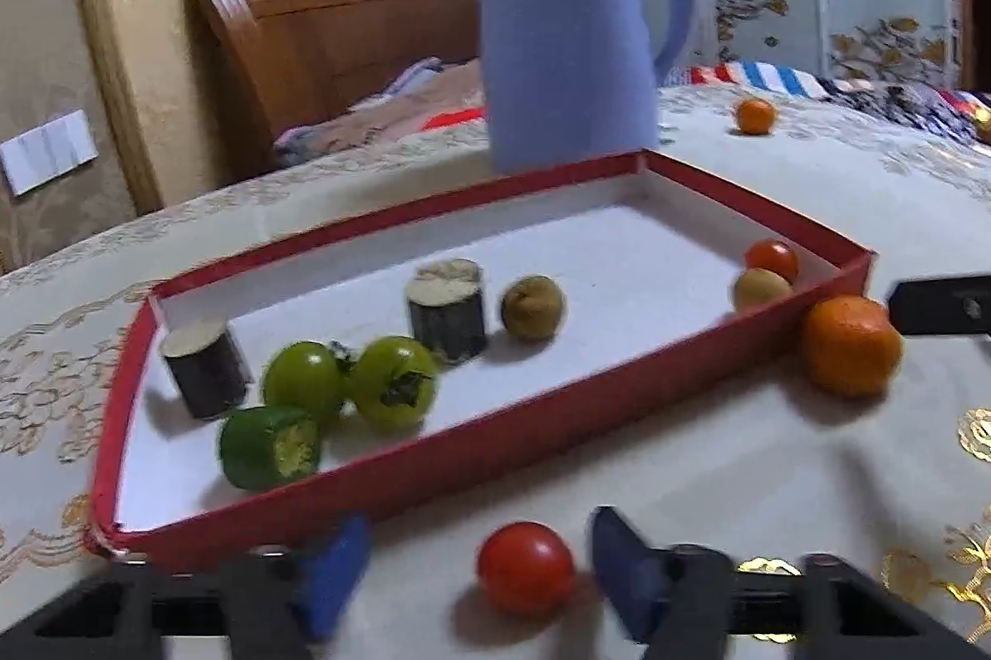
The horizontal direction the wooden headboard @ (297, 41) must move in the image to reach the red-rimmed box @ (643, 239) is right.
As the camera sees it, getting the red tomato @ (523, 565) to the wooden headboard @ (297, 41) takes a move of 41.3 centimetres left, 78.0 centimetres up and 105.3 centimetres forward.
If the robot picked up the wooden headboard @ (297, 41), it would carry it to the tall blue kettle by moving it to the right in the frame.
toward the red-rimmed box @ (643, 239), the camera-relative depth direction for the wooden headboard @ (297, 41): closer
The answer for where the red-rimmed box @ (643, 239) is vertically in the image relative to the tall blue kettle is down.
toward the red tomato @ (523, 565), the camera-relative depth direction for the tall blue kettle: closer
